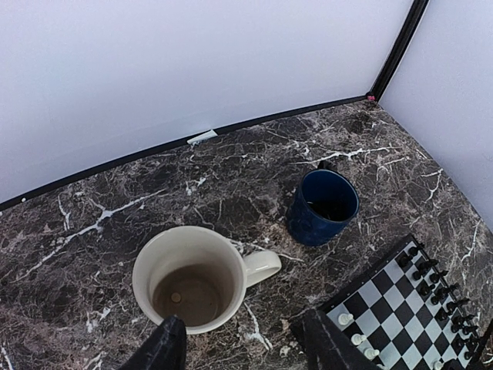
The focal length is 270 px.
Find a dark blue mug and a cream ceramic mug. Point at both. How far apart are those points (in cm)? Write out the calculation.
Dark blue mug: pixel (326, 203), depth ≈ 40.0 cm
Cream ceramic mug: pixel (190, 275), depth ≈ 30.8 cm
Gap across the image ≈ 21.2 cm
Depth gap = 40.0 - 30.8 = 9.2 cm
Straight-line distance = sqrt(gap across the image^2 + depth gap^2) = sqrt(21.2^2 + 9.2^2) = 23.1 cm
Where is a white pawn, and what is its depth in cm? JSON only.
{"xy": [344, 319], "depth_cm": 30.3}
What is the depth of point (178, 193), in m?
0.409
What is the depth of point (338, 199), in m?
0.380
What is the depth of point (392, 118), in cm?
65.6
